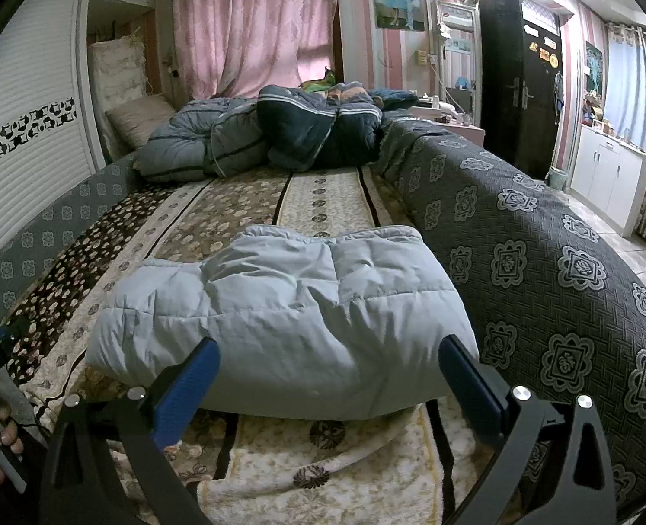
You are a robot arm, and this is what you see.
Prompt: Does point (x=127, y=132) lie beyond 0.8m of the camera? (Y/N)
Response: Y.

Prompt: Tell me the distance between point (x=411, y=100) and point (x=127, y=132).
Response: Roughly 1.9m.

Prompt: What's the range from the camera to point (x=280, y=331)?
Response: Roughly 0.2m.

Prompt: Give me the depth of point (x=481, y=130).
Response: Roughly 1.2m.

Prompt: what depth is point (x=294, y=85) at
Response: Roughly 1.8m.

Prompt: Distance of point (x=544, y=174) from the lens?
Response: Roughly 2.0m.

Prompt: Where along the depth axis is point (x=411, y=100), counting from the camera?
Response: Roughly 1.2m.

Prompt: Point (x=302, y=172) is how far from the camera?
Response: Roughly 1.1m.

